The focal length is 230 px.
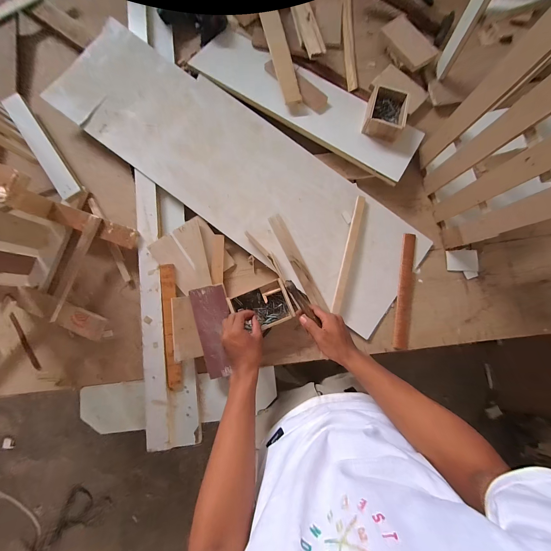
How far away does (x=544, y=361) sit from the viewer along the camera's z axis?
1.307 m

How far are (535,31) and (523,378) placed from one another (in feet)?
6.158

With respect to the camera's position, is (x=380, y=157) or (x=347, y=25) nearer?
(x=380, y=157)

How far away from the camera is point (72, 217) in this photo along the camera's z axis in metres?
0.592

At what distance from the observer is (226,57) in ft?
2.142

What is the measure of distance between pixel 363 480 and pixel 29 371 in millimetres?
812

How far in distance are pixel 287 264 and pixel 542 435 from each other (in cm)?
148.2

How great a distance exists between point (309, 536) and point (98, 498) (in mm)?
1652

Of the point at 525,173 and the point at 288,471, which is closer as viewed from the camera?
the point at 288,471

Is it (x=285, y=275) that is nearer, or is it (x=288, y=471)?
(x=288, y=471)

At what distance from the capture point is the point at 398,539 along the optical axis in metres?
0.206

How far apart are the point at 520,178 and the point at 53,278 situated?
1.055 meters

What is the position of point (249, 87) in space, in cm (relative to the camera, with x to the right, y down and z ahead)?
(-7.1, -51.8, 63.7)

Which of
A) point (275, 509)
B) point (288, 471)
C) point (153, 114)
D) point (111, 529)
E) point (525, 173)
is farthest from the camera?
point (111, 529)

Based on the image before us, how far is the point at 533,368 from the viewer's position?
1.378m

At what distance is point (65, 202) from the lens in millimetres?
611

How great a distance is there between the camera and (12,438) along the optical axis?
1.300m

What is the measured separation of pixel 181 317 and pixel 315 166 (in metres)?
0.526

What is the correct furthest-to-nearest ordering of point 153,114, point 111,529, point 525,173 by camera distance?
1. point 111,529
2. point 153,114
3. point 525,173

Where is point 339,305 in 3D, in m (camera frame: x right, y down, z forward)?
(0.163, 0.076, 0.589)

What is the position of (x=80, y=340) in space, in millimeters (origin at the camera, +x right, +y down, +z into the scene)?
(-506, 169, 601)

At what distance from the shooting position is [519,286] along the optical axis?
1.997 feet

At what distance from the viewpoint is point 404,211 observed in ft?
2.148
